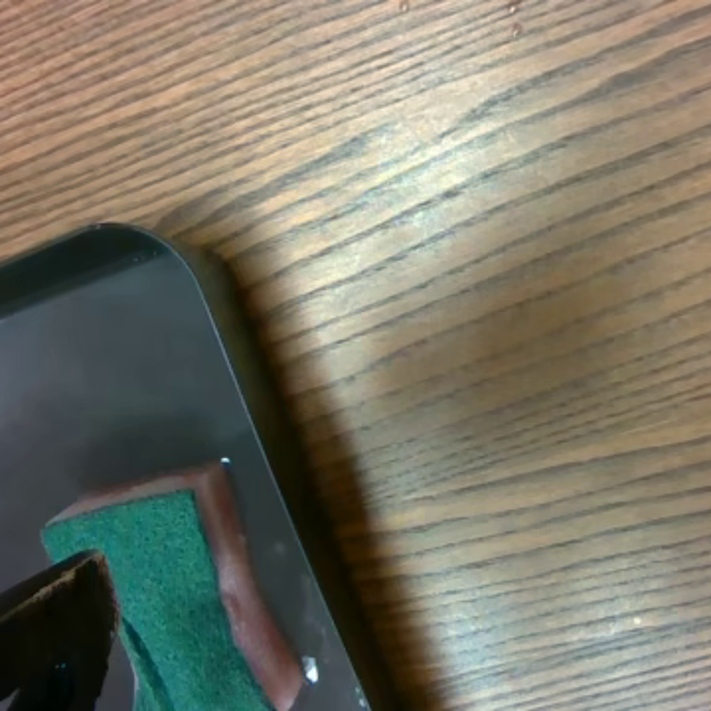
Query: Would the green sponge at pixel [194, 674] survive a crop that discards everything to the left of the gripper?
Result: no
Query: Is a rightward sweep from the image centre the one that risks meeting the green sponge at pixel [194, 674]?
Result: no
